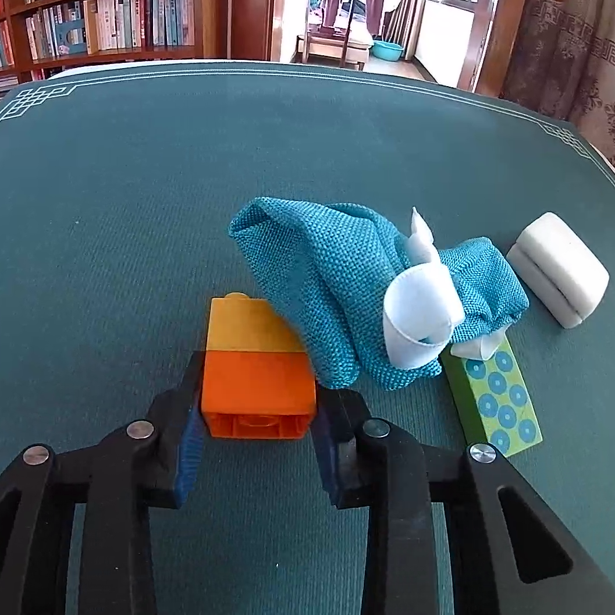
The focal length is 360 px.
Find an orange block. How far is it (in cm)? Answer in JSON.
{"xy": [257, 393], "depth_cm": 9.3}
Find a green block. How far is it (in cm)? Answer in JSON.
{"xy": [490, 393], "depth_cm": 11.1}
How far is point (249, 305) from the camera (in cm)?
11.1
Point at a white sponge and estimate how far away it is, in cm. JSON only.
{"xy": [548, 256], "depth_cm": 14.3}
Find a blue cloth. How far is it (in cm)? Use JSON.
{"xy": [324, 264], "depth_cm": 7.6}
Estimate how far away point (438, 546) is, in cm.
8.7
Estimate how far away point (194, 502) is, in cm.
10.0
